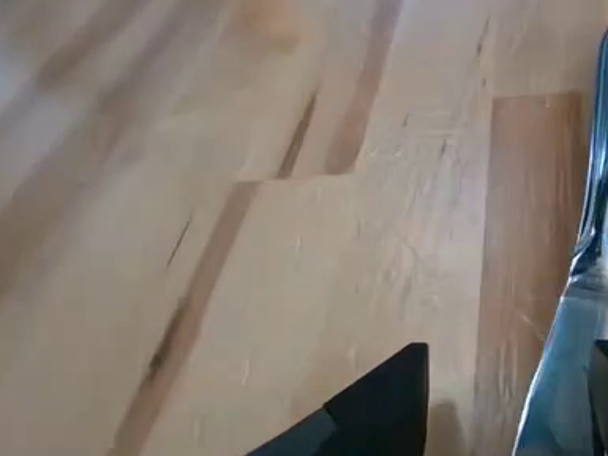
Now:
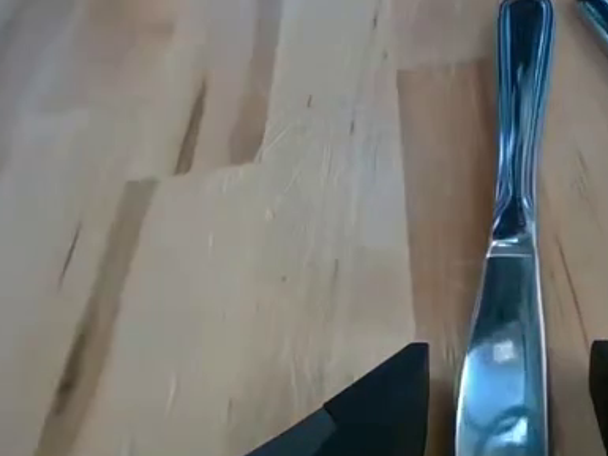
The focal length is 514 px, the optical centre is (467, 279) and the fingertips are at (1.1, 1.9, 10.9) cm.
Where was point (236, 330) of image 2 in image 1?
[309, 327]
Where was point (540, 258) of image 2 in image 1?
out of view
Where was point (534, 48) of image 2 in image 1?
out of view
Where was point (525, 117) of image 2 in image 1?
out of view
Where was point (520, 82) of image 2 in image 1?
out of view
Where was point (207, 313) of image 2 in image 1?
[286, 309]
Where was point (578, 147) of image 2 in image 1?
out of view
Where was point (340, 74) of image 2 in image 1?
[438, 98]
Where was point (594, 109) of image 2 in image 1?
out of view
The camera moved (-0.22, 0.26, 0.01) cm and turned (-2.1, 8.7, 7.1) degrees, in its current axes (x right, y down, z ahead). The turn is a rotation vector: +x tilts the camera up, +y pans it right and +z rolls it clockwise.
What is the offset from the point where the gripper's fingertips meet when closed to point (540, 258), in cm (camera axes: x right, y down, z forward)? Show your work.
Match in image 1: out of view, so can't triangulate
Estimated depth ≈ 12.9 cm
Right of the camera = (x - centre x) * depth / focal length = (540 - 467) * 12.9 / 514 = 1.8 cm
Down from the camera = (y - centre y) * depth / focal length = (258 - 279) * 12.9 / 514 = -0.5 cm
From the fingertips = (right, down, depth) - fingertips = (1.8, -0.5, 12.9) - (1.1, 1.9, 10.9) = (0.7, -2.4, 2.0) cm
Between the fingers? no
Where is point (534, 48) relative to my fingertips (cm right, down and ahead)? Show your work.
Match in image 1: out of view, so can't triangulate
Estimated depth ≈ 16.1 cm
Right of the camera = (x - centre x) * depth / focal length = (534 - 467) * 16.1 / 514 = 2.1 cm
Down from the camera = (y - centre y) * depth / focal length = (48 - 279) * 16.1 / 514 = -7.2 cm
From the fingertips = (right, down, depth) - fingertips = (2.1, -7.2, 16.1) - (1.1, 1.9, 10.9) = (1.0, -9.1, 5.2) cm
Between the fingers? no
